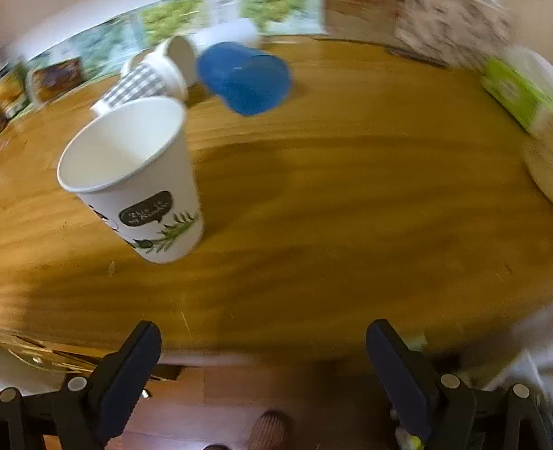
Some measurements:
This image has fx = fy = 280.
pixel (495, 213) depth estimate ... 19.1 centimetres
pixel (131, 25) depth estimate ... 40.4 centimetres
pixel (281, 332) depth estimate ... 14.7 centimetres
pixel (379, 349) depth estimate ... 9.4 centimetres
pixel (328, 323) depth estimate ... 14.9 centimetres
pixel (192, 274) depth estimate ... 16.9 centimetres
